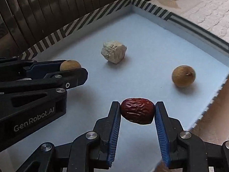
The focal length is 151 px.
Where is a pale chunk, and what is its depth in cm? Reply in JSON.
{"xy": [113, 51], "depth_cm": 18.7}
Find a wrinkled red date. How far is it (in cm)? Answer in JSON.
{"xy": [137, 111], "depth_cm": 10.9}
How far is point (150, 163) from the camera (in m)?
0.123
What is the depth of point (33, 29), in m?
0.280
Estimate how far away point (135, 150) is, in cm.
13.2
